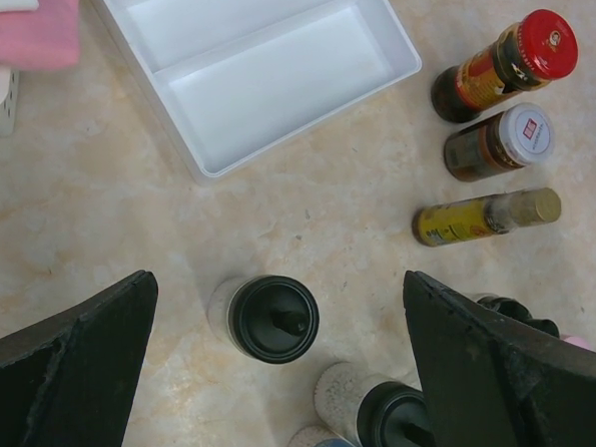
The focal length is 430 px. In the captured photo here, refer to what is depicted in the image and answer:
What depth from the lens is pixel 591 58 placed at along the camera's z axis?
2.065 ft

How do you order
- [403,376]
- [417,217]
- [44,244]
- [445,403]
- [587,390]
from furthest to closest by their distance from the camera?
1. [417,217]
2. [403,376]
3. [44,244]
4. [445,403]
5. [587,390]

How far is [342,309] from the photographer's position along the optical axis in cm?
44.2

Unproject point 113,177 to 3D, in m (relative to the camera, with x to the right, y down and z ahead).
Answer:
(-0.165, -0.041, 0.378)

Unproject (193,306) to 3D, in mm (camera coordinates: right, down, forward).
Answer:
(-95, 75, 390)

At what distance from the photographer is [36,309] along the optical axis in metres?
0.34

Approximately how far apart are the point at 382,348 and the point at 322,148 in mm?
217

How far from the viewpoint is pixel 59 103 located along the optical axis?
369mm

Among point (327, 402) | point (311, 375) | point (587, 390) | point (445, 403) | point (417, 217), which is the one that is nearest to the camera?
point (587, 390)

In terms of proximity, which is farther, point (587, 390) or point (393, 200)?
point (393, 200)

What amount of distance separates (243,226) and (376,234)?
14.5 cm

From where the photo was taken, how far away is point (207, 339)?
391 mm

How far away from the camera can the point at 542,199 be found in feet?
1.14

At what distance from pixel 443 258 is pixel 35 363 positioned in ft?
1.54

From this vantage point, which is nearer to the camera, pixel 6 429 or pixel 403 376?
pixel 6 429

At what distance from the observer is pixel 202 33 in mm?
423

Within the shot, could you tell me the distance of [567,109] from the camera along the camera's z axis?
23.57 inches

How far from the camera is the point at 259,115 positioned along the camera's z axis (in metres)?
0.43

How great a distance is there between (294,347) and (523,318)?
21.1 centimetres

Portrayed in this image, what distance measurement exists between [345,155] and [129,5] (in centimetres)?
25.7

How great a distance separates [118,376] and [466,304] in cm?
9.1

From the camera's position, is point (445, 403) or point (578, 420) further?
point (445, 403)

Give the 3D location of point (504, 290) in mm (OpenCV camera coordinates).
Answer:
(243, 79, 521)
